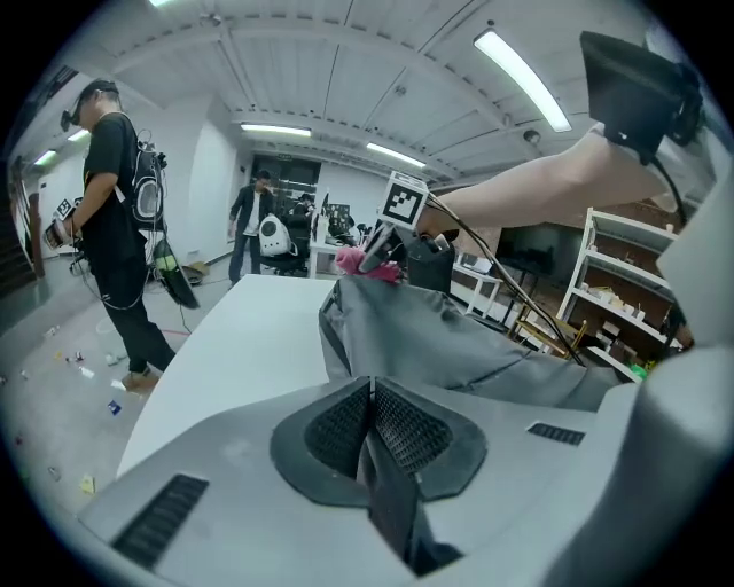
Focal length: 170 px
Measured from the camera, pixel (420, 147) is 2.81 m away.
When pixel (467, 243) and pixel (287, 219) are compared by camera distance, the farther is pixel (467, 243).
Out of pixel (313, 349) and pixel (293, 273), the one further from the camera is pixel (293, 273).
